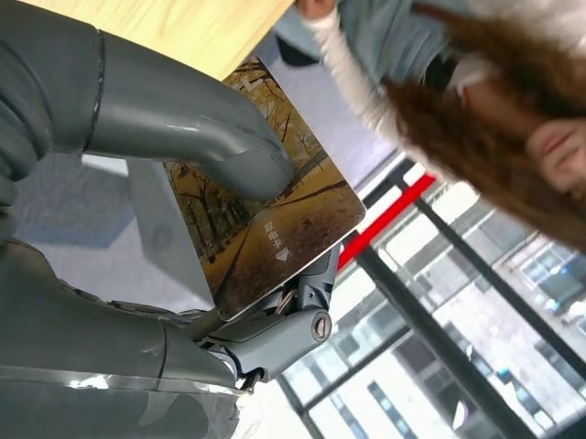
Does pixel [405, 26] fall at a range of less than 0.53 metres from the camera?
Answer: no
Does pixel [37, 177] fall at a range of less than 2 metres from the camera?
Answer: yes
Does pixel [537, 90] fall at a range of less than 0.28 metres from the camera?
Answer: no
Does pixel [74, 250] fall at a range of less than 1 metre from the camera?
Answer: no
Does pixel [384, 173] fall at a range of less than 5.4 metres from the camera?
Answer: yes
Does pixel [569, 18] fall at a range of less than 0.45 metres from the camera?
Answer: no
